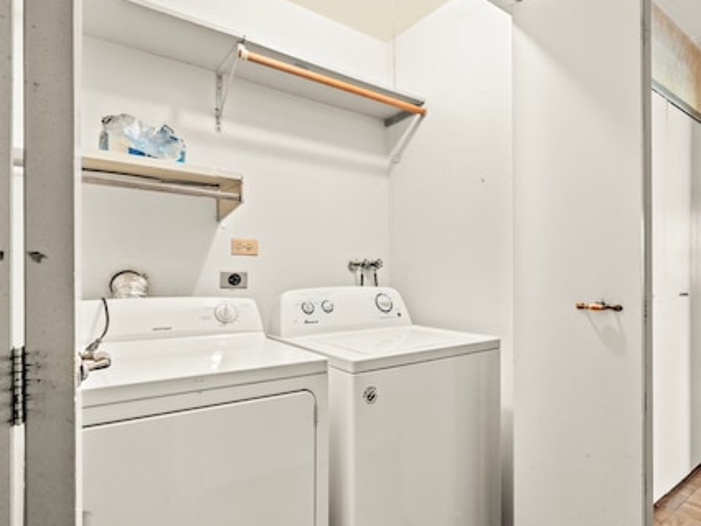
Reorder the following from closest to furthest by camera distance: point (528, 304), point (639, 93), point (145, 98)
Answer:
point (639, 93)
point (528, 304)
point (145, 98)

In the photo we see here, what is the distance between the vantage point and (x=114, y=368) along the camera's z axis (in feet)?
4.20

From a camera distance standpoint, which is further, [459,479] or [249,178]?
[249,178]

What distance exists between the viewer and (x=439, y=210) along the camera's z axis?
2.25 m

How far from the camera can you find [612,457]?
1264mm

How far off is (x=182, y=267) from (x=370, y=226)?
1.03 meters

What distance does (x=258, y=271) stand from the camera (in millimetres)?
2114

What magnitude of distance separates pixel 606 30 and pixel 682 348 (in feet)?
6.27

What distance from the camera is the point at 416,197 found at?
2.40 metres

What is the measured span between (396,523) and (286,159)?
5.43 ft

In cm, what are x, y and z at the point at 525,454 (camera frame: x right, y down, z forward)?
(63, 68, 151)

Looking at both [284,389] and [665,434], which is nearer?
[284,389]

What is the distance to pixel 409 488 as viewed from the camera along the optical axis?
1.48m

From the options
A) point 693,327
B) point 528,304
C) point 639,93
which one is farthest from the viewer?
point 693,327

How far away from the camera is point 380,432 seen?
4.67ft

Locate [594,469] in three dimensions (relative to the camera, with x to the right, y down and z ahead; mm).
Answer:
(766, 645, 1306)

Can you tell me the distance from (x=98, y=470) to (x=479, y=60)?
2130mm

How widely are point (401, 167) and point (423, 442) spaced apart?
1540mm

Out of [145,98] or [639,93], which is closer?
[639,93]

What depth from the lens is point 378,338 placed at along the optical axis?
6.11 feet

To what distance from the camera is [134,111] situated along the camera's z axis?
1.87 metres

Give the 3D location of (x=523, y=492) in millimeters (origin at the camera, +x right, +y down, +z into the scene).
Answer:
(625, 822, 1518)

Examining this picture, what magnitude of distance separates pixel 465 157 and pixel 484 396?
113 centimetres
